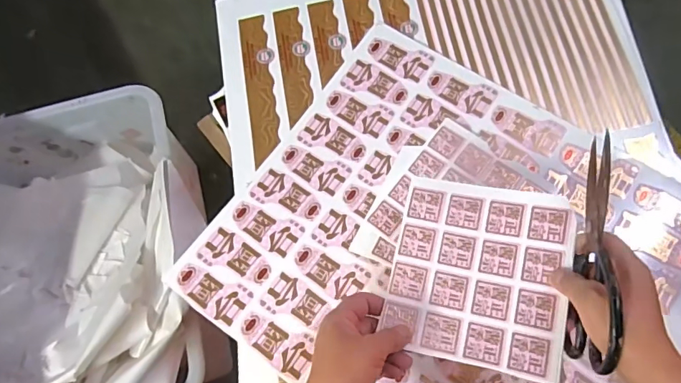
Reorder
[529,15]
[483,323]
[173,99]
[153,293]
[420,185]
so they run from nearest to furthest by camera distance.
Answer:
[483,323]
[420,185]
[529,15]
[153,293]
[173,99]

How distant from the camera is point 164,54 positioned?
4.160 feet

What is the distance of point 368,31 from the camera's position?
624 mm

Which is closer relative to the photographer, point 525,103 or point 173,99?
point 525,103

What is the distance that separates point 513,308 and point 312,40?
0.427m

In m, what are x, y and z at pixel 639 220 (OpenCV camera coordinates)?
(0.338, 0.033, 0.498)

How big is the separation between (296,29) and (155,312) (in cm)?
45.5

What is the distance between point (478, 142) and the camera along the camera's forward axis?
550mm

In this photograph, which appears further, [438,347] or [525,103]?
[525,103]

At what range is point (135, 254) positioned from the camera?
758 mm

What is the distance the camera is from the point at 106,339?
633 millimetres

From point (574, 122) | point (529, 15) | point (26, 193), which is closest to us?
point (574, 122)

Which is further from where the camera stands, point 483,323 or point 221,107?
point 221,107

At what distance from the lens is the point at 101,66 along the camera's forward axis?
1.250 meters

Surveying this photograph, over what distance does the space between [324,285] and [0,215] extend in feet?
2.177

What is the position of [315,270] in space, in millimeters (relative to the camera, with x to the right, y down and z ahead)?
(-27, 90, 521)

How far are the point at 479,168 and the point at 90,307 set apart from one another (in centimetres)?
58.8

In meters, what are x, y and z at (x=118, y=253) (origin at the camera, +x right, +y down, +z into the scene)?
(-0.354, 0.101, 0.762)

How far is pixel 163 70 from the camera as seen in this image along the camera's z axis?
1.259 metres

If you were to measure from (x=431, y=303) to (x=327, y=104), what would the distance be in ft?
0.964

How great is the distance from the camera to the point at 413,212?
46.6cm

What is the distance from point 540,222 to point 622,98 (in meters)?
0.240

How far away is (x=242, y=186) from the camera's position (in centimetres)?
56.8
